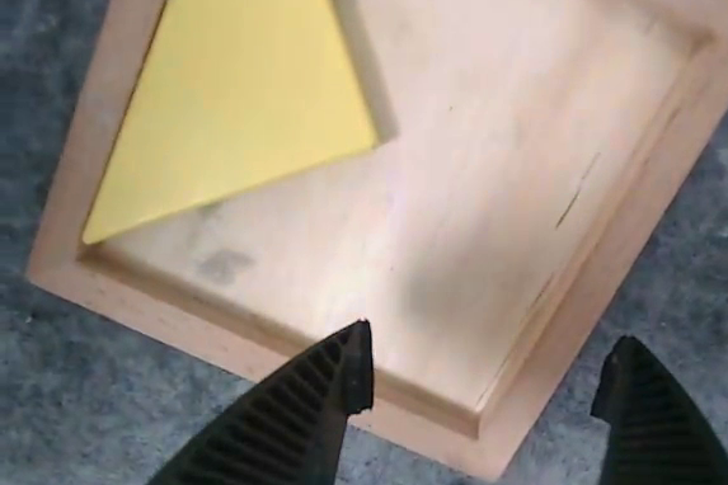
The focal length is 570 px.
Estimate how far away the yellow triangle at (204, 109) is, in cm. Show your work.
Real size ≈ 4.1 cm
Endpoints: (167, 2), (233, 194)
Size in the image = √((233 - 167)² + (194 - 2)²) = 203 px
Depth = focal length × real size / size in the image = 570 × 4.1 / 203 = 11.5 cm
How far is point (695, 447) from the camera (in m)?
0.090
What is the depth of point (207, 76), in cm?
12.0
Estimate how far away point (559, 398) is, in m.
0.146
